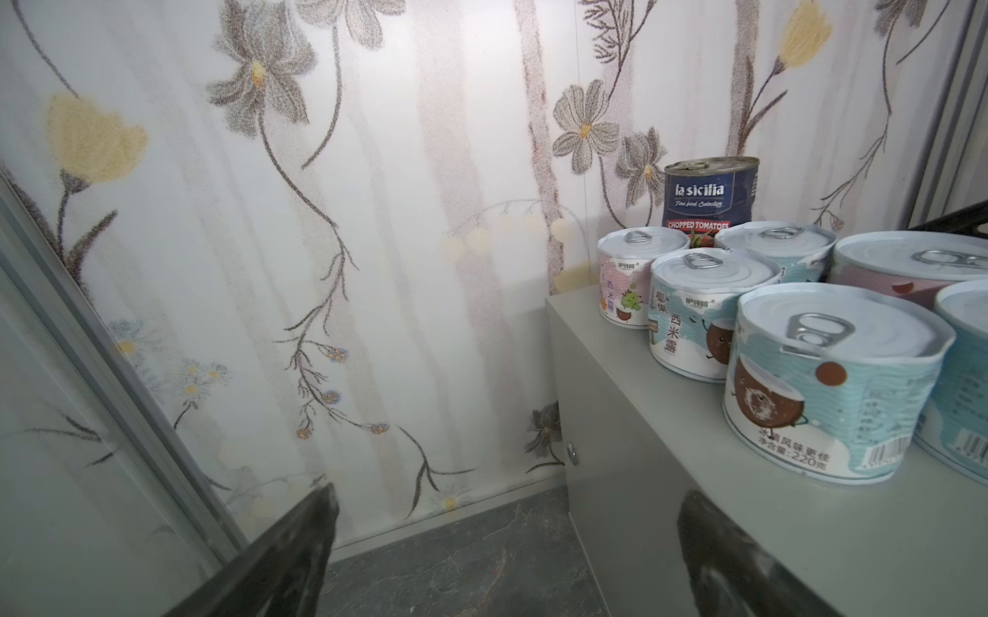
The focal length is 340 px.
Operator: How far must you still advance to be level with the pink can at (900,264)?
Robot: About 0.122 m.
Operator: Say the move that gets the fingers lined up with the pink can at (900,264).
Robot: Right: 0.229 m; up: 0.018 m.
